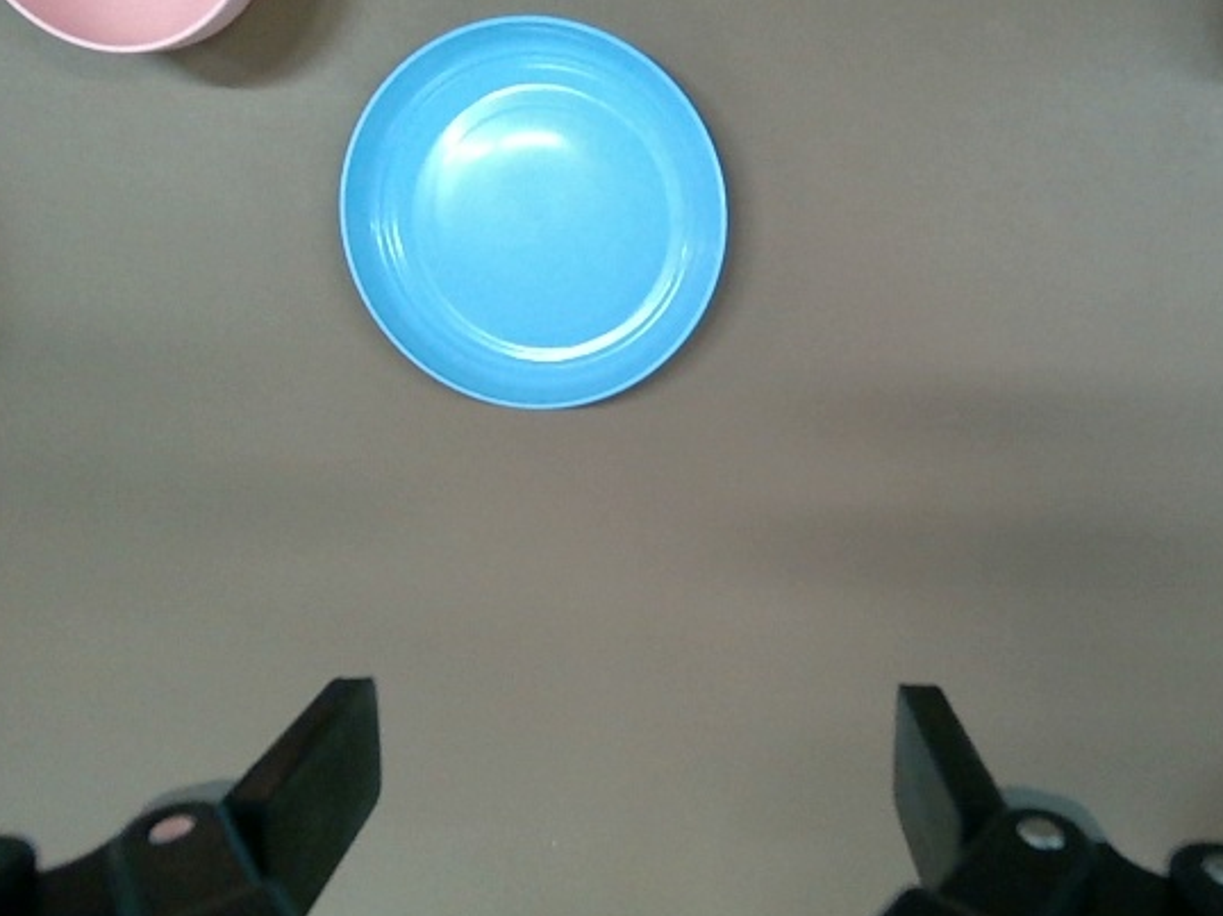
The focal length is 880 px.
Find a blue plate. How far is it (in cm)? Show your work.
Location: (533, 212)
Edge pixels: (534, 17), (534, 407)
Span in pixels = 407 - 17 = 390 px
Physical span: about 20.1 cm
Distance = focal length * physical span / span in pixels = 880 * 20.1 / 390 = 45.4 cm
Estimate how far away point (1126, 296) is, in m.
0.48
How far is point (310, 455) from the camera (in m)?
0.50
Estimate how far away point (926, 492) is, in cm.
50.5
